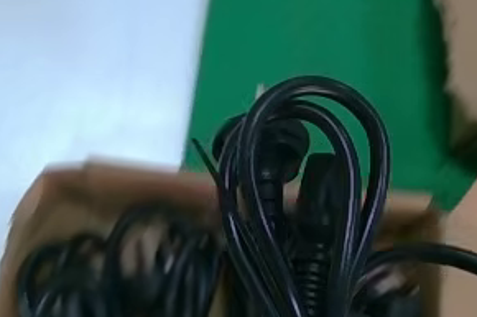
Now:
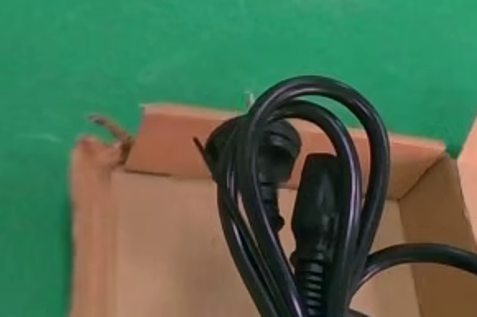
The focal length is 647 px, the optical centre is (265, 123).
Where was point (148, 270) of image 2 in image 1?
out of view
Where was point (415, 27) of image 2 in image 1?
out of view
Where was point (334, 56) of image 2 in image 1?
out of view
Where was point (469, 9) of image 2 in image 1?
out of view
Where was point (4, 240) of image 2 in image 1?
out of view
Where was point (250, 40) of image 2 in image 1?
out of view
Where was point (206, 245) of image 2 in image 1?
out of view
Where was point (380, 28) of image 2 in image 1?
out of view
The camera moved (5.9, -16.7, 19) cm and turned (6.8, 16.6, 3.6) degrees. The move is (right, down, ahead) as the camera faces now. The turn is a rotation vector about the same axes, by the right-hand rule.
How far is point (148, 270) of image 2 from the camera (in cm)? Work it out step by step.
In image 1: out of view, so can't triangulate
Estimated depth: about 32.0 cm
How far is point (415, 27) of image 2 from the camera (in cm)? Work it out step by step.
In image 1: out of view, so can't triangulate
Estimated depth: about 48.8 cm
